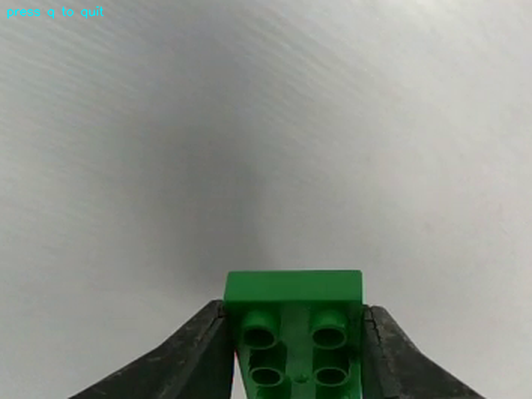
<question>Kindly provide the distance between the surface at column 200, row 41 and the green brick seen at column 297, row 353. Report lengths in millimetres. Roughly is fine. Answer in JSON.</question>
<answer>{"value_mm": 109}</answer>
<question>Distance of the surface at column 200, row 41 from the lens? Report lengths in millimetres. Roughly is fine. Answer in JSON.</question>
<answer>{"value_mm": 200}</answer>
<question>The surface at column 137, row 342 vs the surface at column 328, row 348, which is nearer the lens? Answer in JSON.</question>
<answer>{"value": "surface at column 328, row 348"}</answer>
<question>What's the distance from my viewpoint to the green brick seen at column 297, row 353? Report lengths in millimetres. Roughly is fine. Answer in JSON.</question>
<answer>{"value_mm": 144}</answer>
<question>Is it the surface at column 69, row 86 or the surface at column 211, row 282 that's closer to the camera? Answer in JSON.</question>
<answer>{"value": "surface at column 69, row 86"}</answer>
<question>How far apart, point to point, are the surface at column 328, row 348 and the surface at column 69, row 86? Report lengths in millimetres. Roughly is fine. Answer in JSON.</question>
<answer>{"value_mm": 128}</answer>
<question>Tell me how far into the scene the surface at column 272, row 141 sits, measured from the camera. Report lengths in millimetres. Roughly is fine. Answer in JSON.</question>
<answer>{"value_mm": 217}</answer>
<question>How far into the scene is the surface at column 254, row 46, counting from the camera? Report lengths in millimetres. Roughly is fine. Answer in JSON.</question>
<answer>{"value_mm": 201}</answer>
